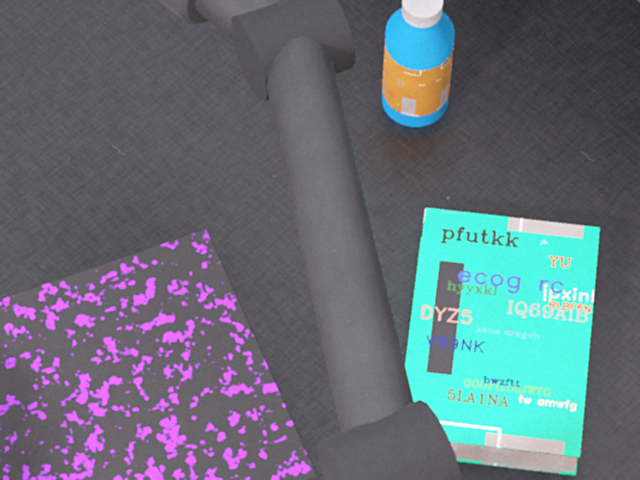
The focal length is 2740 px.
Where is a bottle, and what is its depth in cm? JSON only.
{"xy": [417, 63], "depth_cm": 204.2}
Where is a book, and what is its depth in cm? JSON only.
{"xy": [504, 336], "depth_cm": 198.9}
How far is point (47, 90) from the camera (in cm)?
212.9
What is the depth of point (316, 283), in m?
1.667
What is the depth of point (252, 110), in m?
2.123
